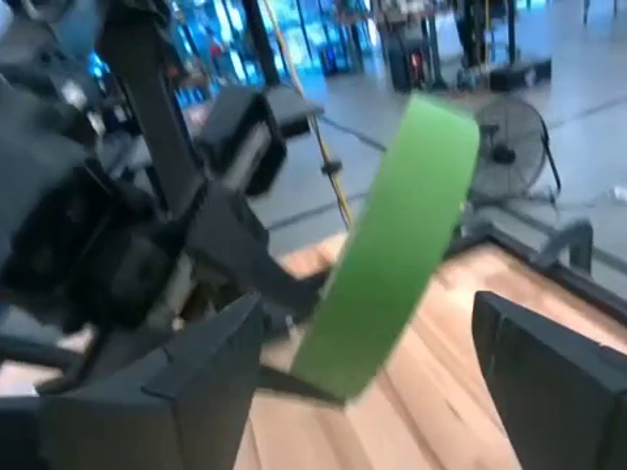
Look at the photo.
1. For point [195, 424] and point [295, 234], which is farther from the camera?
point [295, 234]
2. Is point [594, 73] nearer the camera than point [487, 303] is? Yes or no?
no
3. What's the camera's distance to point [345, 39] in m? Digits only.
5.2
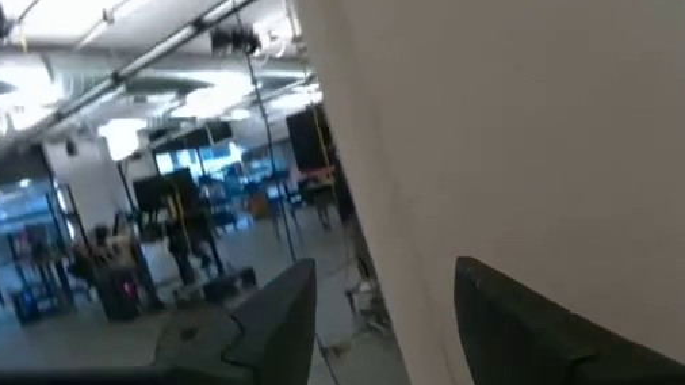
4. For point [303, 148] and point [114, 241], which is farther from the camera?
point [114, 241]
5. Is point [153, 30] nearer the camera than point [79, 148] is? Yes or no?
yes
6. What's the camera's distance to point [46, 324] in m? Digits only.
4.8
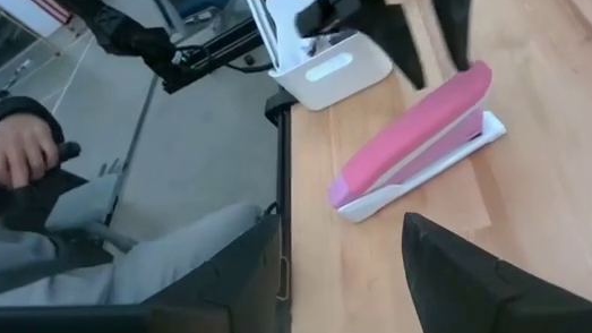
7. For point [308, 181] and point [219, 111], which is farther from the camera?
point [219, 111]
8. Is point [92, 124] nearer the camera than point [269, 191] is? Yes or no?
no
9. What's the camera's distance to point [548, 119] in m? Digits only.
0.3
